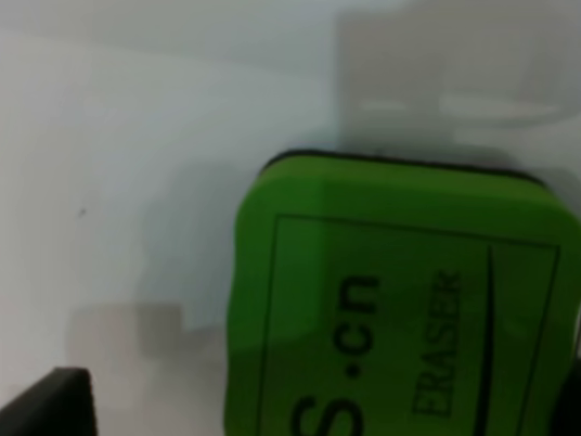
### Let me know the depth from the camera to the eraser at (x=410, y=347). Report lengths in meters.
0.118

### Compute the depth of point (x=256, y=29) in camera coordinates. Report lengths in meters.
0.138

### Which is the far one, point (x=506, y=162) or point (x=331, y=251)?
point (x=506, y=162)

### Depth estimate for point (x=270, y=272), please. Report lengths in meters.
0.117

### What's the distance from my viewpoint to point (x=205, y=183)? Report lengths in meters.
0.154

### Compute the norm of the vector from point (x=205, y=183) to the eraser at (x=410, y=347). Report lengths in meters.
0.063

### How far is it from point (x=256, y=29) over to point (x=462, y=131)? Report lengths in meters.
0.048

